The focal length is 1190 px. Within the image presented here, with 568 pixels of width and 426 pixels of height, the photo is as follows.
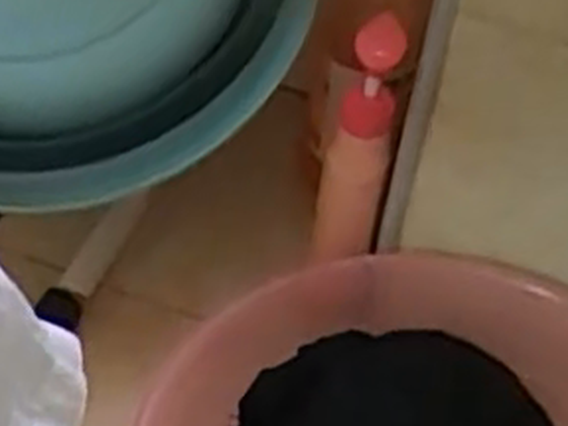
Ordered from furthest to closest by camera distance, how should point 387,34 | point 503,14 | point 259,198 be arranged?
point 259,198 > point 387,34 > point 503,14

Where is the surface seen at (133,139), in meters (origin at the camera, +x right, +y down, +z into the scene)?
(-0.096, -0.047, 0.750)

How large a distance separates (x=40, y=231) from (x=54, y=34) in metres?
0.145

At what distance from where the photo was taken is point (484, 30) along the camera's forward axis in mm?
700

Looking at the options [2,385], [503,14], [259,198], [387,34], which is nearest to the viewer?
[2,385]

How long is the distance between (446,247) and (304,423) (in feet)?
0.511

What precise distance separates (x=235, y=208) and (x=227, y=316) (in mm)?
283

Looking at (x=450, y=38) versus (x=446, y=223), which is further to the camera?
(x=446, y=223)

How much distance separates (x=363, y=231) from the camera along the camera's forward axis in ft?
2.737

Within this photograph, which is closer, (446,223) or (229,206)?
(446,223)

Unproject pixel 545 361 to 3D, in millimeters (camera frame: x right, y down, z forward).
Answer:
(166, 95, 762)

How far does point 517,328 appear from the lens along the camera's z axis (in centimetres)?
76.2

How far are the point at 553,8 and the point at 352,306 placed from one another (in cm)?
22.3

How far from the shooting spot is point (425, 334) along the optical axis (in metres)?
0.769

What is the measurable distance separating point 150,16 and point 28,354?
366mm

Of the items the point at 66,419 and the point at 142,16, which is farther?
the point at 142,16

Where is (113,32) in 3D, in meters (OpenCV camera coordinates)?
(-0.109, -0.115, 0.760)

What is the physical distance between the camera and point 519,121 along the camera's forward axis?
0.731 metres

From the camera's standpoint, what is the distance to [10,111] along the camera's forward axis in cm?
74.1

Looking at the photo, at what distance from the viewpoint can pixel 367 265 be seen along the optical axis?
0.764 metres

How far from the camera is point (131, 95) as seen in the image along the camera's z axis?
0.755 meters

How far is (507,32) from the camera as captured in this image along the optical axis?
2.273 ft
